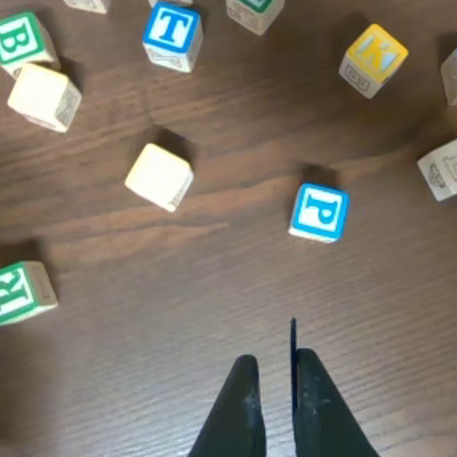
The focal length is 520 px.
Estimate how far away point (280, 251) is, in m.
0.345
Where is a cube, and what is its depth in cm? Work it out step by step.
Position in the image: (19, 294)
Endpoints: (8, 268), (28, 319)
Span in pixels = sqrt((28 - 8)**2 + (319 - 268)**2) = 55 px
True span ~ 3.2 cm
Distance from the camera = focal length * true span / span in pixels = 520 * 3.2 / 55 = 30.3 cm
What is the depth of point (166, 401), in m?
0.328
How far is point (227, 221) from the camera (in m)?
0.347
